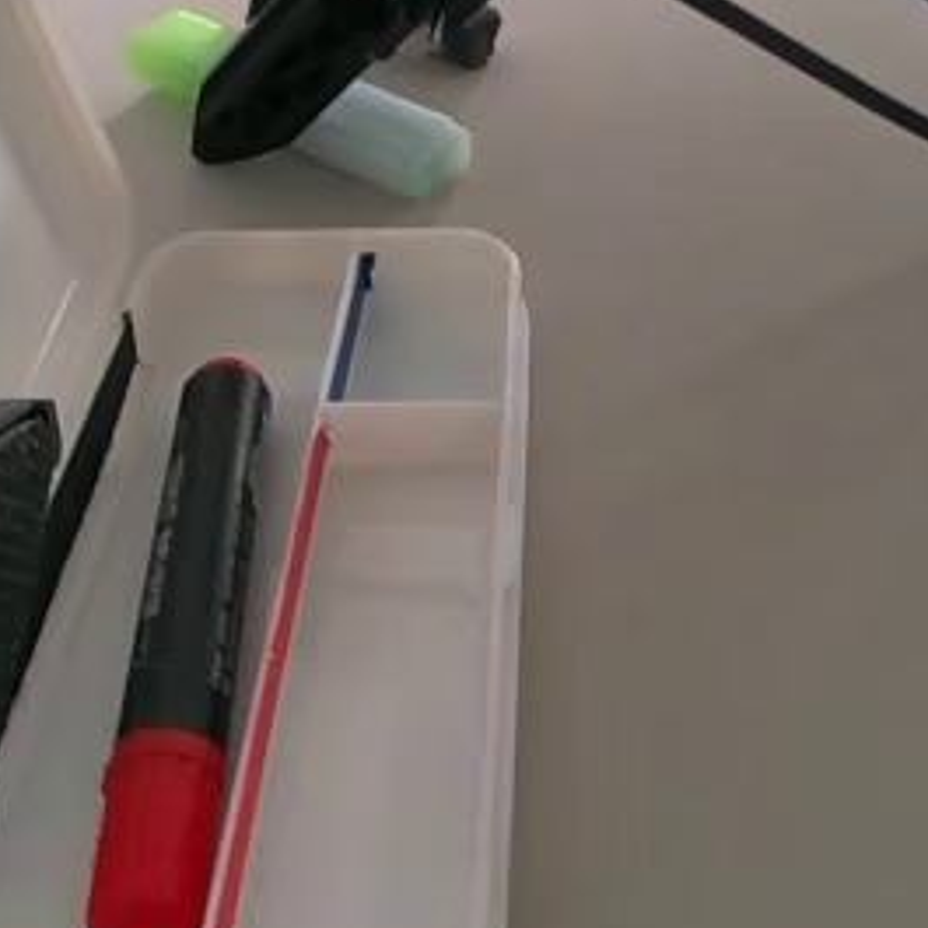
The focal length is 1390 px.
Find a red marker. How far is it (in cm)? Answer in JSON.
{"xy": [162, 782], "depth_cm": 19.8}
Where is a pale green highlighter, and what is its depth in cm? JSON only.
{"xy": [379, 138], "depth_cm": 34.4}
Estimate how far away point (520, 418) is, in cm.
26.3
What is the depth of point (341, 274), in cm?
30.6
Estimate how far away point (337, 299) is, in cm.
30.2
